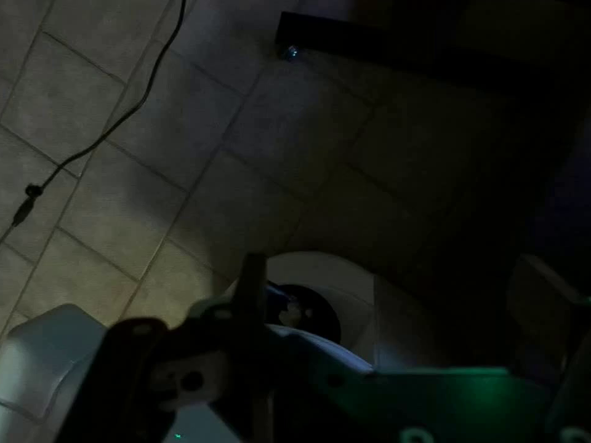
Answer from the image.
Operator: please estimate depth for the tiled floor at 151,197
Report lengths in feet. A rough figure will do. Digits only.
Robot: 4
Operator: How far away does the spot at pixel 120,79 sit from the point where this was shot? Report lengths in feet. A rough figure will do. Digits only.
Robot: 4
